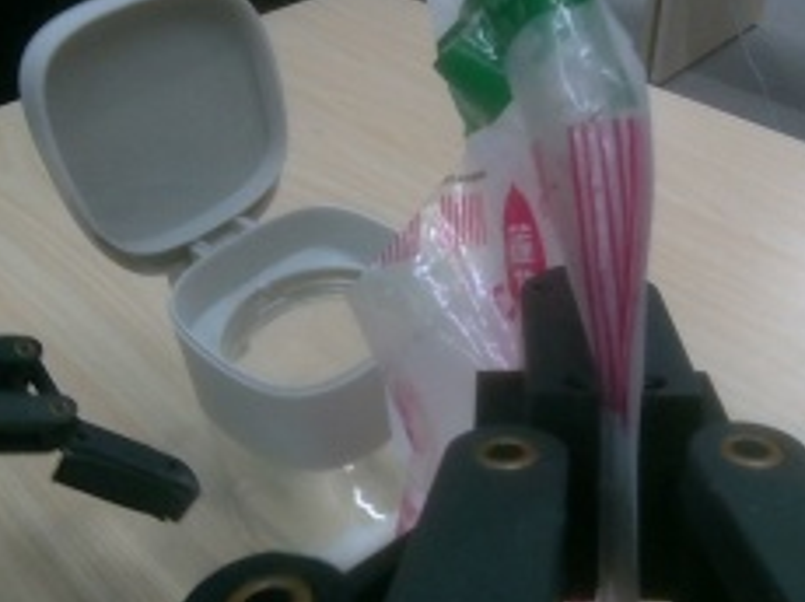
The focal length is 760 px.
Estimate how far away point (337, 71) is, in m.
0.56
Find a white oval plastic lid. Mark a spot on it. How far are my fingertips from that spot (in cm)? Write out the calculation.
Where the fingertips would meet: at (570, 318), depth ≈ 11.2 cm
White oval plastic lid: at (152, 99), depth ≈ 22.0 cm
Ahead = object depth − fingertip depth = 22.0 − 11.2 = 10.8 cm
Right of the fingertips ≈ -11.3 cm
Down from the fingertips ≈ -5.7 cm
Total distance = √(ahead² + right² + down²) = √(10.8² + (-11.3)² + (-5.7)²) = 16.6 cm
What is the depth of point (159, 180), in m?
0.23
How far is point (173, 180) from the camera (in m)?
0.24
